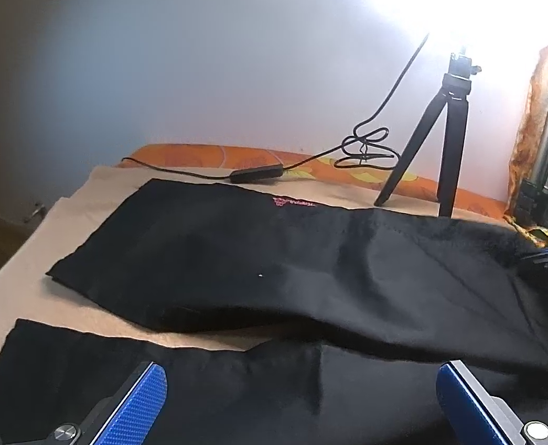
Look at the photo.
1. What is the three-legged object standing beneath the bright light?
It is a small black tripod.
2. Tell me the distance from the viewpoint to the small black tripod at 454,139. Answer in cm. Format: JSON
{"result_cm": 29.5}
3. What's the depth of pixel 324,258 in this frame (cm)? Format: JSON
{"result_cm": 29.3}
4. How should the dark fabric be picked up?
Pinch a raised fold gently.
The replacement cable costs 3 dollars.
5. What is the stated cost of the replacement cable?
3 dollars
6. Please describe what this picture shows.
Black fabric lies on a brown-covered surface in front of a pale wall, with a lit lamp on a stand, a looped cable and two blue gripper fingers in view.
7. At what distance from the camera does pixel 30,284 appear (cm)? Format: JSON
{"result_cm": 26.8}
